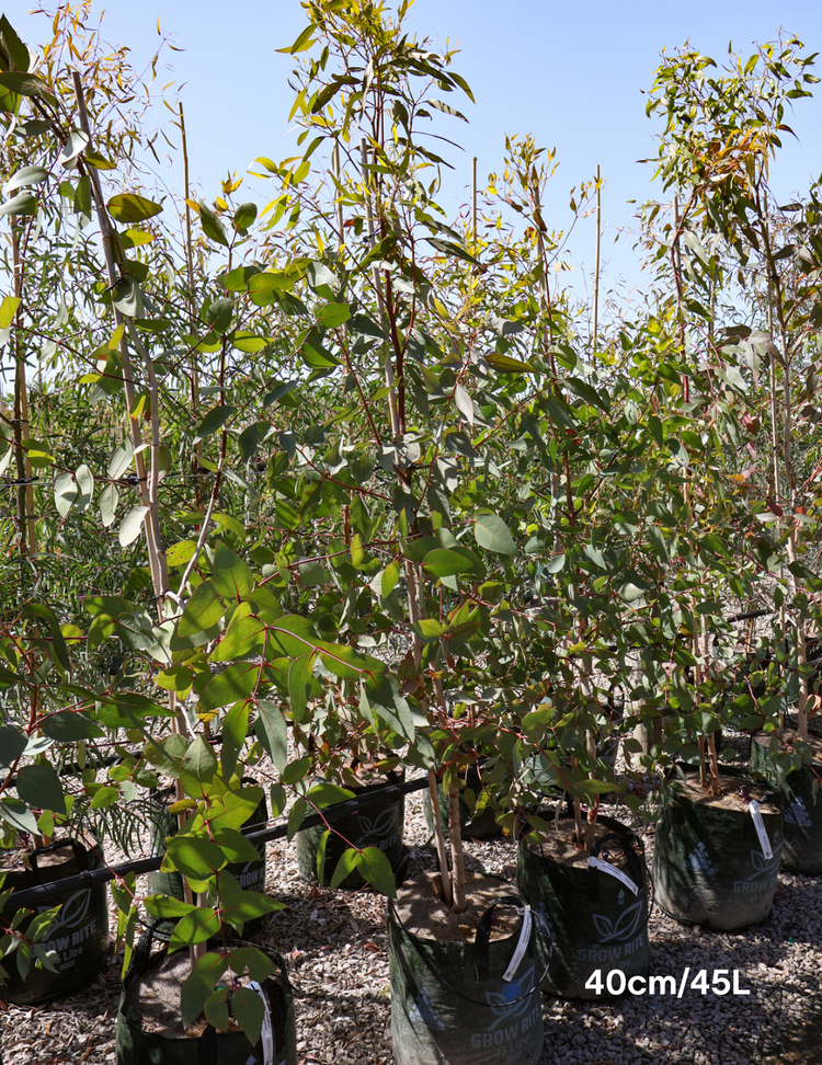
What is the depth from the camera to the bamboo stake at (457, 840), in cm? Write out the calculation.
Edges: (453, 785), (459, 912)
Actual size across the line of sight ≈ 24.1 cm
Size in the image = √((459 - 453)² + (912 - 785)²) = 127 px
Focal length ≈ 750 px
Depth = focal length × actual size / size in the image = 750 × 24.1 / 127 = 142.3 cm
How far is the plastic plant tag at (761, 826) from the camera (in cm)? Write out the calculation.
Edges: (751, 799), (769, 859)
Actual size across the line of sight ≈ 15.5 cm
Size in the image = √((769 - 751)² + (859 - 799)²) = 63 px
Depth = focal length × actual size / size in the image = 750 × 15.5 / 63 = 184.5 cm
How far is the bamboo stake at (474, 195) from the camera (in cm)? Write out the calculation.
Edges: (473, 156), (474, 243)
Actual size across the line of sight ≈ 26.0 cm
Size in the image = √((474 - 473)² + (243 - 156)²) = 87 px
Depth = focal length × actual size / size in the image = 750 × 26.0 / 87 = 224.1 cm
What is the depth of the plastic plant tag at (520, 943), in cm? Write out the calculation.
Edges: (530, 907), (506, 981)
Actual size across the line of sight ≈ 13.5 cm
Size in the image = √((530 - 506)² + (981 - 907)²) = 78 px
Depth = focal length × actual size / size in the image = 750 × 13.5 / 78 = 129.8 cm
